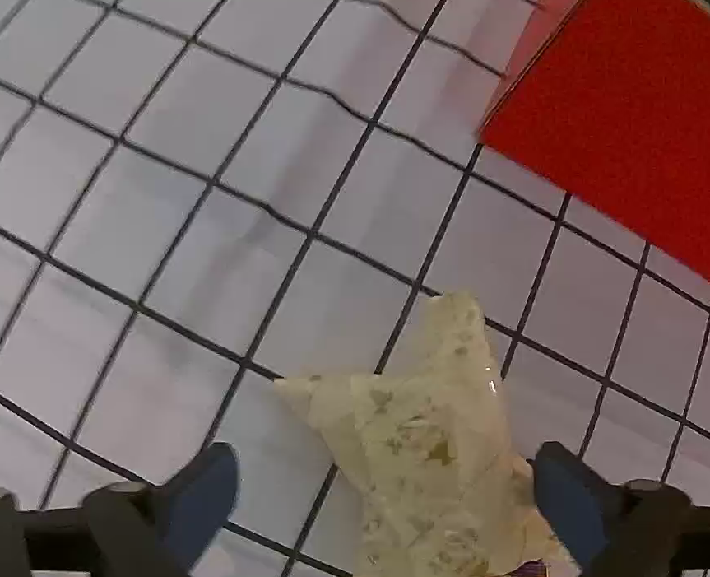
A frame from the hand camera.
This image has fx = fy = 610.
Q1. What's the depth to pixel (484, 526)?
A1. Depth: 14.3 centimetres.

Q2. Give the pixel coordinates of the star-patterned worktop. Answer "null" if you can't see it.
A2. null

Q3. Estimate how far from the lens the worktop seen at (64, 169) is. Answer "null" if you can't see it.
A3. It's 19.0 centimetres away.

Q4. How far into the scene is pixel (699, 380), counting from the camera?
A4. Approximately 21.2 centimetres.

